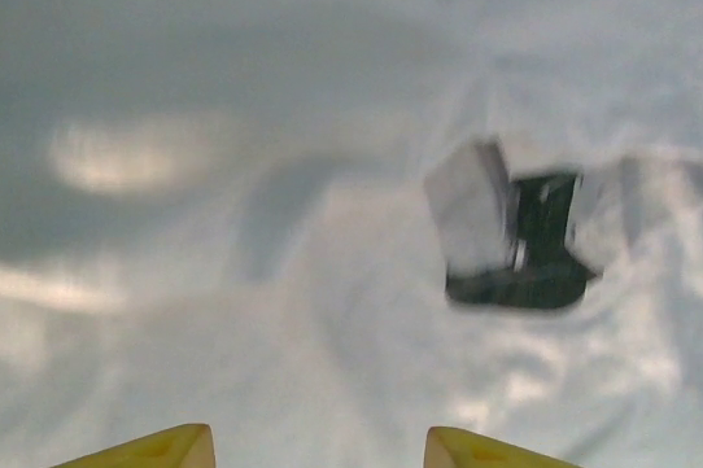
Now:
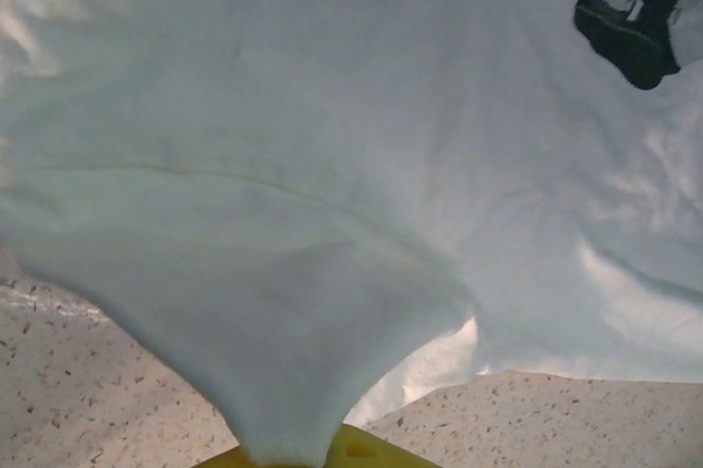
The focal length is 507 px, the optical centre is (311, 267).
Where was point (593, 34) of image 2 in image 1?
[482, 296]
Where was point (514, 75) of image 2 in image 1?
[408, 371]
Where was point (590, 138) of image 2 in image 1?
[523, 378]
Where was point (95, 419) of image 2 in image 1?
out of view
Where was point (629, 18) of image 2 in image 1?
[518, 263]
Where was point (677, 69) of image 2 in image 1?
[598, 275]
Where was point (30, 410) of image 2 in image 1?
out of view
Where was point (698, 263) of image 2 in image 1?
out of view
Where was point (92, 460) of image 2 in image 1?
out of view
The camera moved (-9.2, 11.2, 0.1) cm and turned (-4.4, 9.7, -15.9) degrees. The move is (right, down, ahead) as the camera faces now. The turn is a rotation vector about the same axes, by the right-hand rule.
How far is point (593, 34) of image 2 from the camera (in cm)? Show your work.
Match in image 1: (482, 296)
Lens distortion: small
With the camera's turn undone = (482, 296) rotated by (4.4, -9.7, 15.9) degrees = (383, 289)
Parallax in y = 289 - 34 = 255 px
Pixels from centre = 289 - 267 = 22 px
Depth = (focal length * move down - pixels from centre * move ahead) / parallax = (507 * 11.2 - 22 * 0.1) / 255 = (5678.4 - 2.2) / 255 = 5676.2 / 255 = 22.3 cm
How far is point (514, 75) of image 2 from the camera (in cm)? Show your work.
Match in image 1: (408, 371)
Lens distortion: small
With the camera's turn undone = (408, 371) rotated by (4.4, -9.7, 15.9) degrees = (295, 340)
Parallax in y = 340 - 75 = 265 px
Pixels from centre = 340 - 267 = 73 px
Depth = (focal length * move down - pixels from centre * move ahead) / parallax = (507 * 11.2 - 73 * 0.1) / 265 = (5678.4 - 7.3) / 265 = 5671.1 / 265 = 21.4 cm
